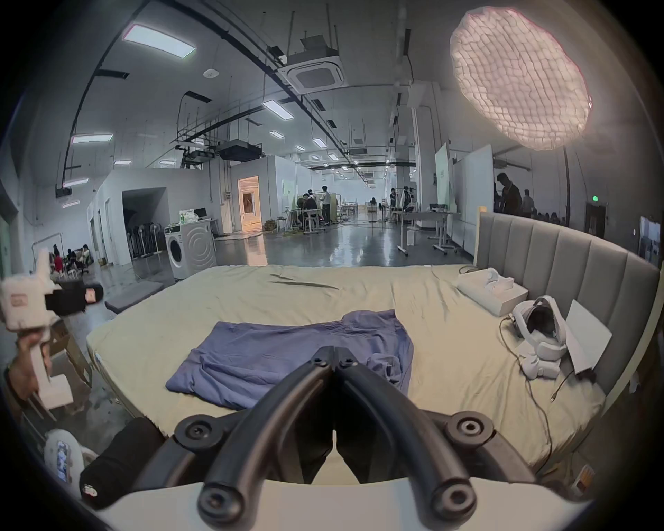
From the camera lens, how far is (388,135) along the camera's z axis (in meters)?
6.296

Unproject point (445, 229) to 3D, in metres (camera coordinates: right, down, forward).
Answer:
(2.212, -0.710, 3.398)

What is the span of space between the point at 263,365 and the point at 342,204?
22.896 ft

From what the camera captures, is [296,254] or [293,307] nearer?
[293,307]

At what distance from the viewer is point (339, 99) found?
5.257 metres

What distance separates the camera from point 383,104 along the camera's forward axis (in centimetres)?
540.5

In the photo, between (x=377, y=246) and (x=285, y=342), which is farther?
(x=377, y=246)

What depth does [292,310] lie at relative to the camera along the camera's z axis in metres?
0.728

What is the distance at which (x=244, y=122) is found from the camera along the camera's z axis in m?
5.564

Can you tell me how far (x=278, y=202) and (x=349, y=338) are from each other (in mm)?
7146

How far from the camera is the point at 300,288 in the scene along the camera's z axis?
0.930 metres

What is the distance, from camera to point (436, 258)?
9.550ft

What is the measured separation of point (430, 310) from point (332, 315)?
361 millimetres

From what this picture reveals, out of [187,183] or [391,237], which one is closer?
[391,237]

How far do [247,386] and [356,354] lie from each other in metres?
0.289

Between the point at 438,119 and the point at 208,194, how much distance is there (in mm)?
8821

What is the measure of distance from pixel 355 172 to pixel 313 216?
2.424 metres

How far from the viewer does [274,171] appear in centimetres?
661.6

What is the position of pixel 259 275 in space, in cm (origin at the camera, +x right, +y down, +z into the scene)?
(-44.7, 5.7, 115.4)

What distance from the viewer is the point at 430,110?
4.424 metres

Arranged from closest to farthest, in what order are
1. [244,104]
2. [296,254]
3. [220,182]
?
[296,254] → [244,104] → [220,182]

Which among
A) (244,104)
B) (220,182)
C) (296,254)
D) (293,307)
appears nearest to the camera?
(293,307)

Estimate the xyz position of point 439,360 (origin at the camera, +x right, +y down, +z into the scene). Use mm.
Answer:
(278, 246, 425)
